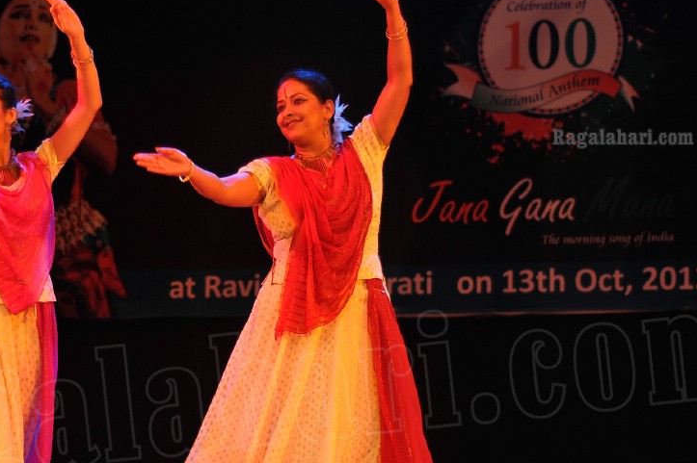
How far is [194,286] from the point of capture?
5.30 meters

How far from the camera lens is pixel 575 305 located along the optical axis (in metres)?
5.12

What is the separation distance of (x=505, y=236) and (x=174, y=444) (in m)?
1.55

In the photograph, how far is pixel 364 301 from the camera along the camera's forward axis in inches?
161

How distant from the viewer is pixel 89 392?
218 inches

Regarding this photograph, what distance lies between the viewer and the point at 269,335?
406 centimetres

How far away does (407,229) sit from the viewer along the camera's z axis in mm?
5232

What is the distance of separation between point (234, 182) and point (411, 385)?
78 centimetres

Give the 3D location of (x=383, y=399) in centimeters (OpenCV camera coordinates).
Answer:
(10, 48, 399)

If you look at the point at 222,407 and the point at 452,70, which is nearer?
the point at 222,407

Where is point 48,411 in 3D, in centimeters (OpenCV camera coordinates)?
(-90, 54, 414)

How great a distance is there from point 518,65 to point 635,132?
499mm

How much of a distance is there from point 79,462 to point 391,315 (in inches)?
77.3

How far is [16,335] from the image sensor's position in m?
4.11

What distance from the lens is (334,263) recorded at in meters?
4.02

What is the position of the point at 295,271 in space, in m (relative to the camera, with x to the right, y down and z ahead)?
(-0.15, 0.12, 4.02)

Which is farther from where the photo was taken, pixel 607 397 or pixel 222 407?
pixel 607 397

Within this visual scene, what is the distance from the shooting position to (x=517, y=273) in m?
5.16

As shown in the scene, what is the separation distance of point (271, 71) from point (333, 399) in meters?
1.81

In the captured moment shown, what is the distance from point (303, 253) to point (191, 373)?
163 cm
